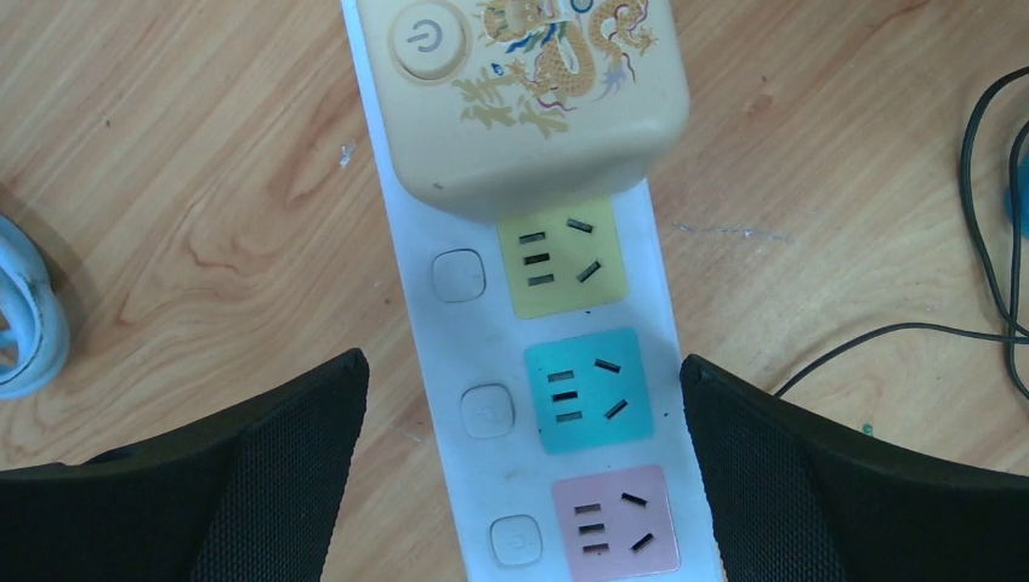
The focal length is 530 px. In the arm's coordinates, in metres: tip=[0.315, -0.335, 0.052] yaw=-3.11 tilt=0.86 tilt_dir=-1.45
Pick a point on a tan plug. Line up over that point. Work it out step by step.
Tan plug: at (534, 91)
Where the gripper would land: (524, 358)
Gap right in the picture ≈ 0.008 m
Gap up in the picture ≈ 0.056 m
Picture right, in the arm's axes = (cos(yaw), sin(yaw)) = (cos(-3.11), sin(-3.11)) = (-1.000, -0.032)
Picture up, in the arm's axes = (-sin(yaw), cos(yaw)) = (0.032, -1.000)
Move = gap right × picture right + gap up × picture up = 0.008 × (-1.000, -0.032) + 0.056 × (0.032, -1.000) = (-0.006, -0.056) m
Goal = tip + move = (0.315, -0.335) + (-0.006, -0.056) = (0.309, -0.391) m
Length of the move = √((-0.006)² + (-0.056)²) = 0.056 m
Lined up before the move (within 0.02 m)? 0.056 ≥ 0.02, so no
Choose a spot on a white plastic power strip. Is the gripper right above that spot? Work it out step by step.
White plastic power strip: at (473, 340)
Where the gripper would land: (524, 358)
Gap right in the picture ≈ -0.016 m
Gap up in the picture ≈ 0.005 m
Picture right, in the arm's axes = (cos(yaw), sin(yaw)) = (cos(-3.11), sin(-3.11)) = (-1.000, -0.032)
Picture up, in the arm's axes = (-sin(yaw), cos(yaw)) = (0.032, -1.000)
Move = gap right × picture right + gap up × picture up = -0.016 × (-1.000, -0.032) + 0.005 × (0.032, -1.000) = (0.016, -0.004) m
Goal = tip + move = (0.315, -0.335) + (0.016, -0.004) = (0.331, -0.339) m
Length of the move = √(0.016² + (-0.004)²) = 0.016 m
Lined up (within 0.02 m)? 0.016 < 0.02, so yes
